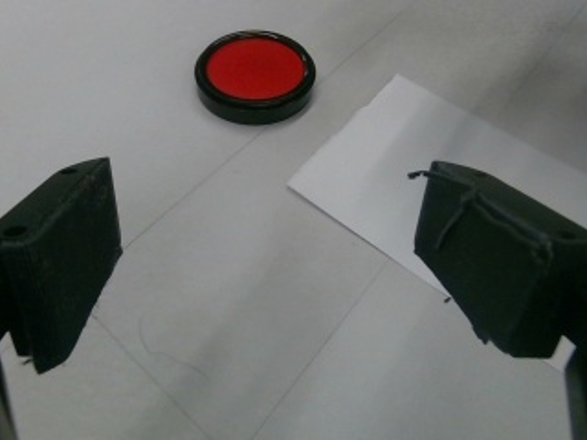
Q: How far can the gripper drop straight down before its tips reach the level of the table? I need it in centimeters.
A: ~7.0 cm
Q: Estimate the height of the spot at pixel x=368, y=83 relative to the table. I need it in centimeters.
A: ~0.0 cm
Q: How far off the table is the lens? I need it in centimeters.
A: ~15.9 cm
